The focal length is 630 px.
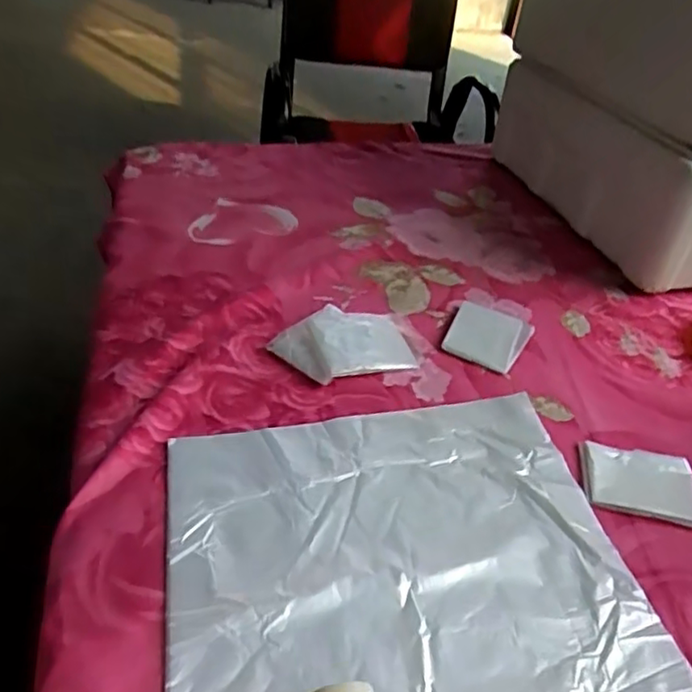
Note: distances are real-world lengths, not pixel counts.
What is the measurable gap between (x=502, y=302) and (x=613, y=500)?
0.247 m

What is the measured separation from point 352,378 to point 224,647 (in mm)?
247

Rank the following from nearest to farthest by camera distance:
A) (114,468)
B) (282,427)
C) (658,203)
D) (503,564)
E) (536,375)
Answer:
1. (503,564)
2. (114,468)
3. (282,427)
4. (536,375)
5. (658,203)

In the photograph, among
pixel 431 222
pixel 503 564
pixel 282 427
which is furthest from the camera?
pixel 431 222

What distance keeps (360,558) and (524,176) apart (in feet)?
1.965

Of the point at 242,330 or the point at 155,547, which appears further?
the point at 242,330

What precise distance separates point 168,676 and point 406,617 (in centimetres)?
14.4

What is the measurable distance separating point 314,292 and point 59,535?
1.079ft

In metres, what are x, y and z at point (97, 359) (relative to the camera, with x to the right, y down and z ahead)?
(-0.220, 0.012, 0.561)

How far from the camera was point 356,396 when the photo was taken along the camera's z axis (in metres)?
0.545

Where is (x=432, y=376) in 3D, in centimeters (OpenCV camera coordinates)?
(7.8, 2.7, 56.9)

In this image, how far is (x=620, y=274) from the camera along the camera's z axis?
703 millimetres

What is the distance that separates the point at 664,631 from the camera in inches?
15.65

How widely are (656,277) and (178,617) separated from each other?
1.880 ft

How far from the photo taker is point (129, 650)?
14.46 inches

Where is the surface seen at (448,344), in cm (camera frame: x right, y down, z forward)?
(9.8, -0.1, 59.8)

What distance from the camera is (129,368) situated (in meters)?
0.551

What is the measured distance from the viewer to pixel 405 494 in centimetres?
46.2

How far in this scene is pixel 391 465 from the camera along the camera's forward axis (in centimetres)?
48.0

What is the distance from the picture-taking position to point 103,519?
0.439 m

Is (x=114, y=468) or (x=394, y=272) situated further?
(x=394, y=272)

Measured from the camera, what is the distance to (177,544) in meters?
0.419

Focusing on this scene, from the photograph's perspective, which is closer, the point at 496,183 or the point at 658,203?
the point at 658,203
